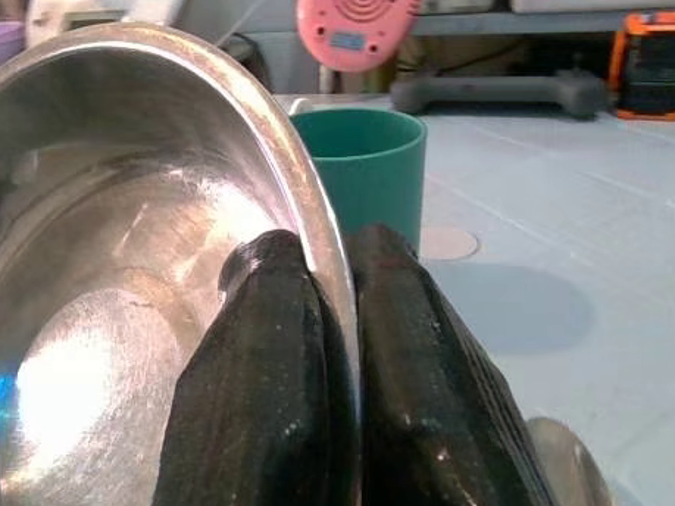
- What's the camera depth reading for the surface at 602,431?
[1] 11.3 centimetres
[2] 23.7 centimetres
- [2]
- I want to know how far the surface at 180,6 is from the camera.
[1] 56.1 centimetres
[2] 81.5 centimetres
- [2]
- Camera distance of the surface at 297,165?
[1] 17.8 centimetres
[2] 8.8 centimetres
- [2]
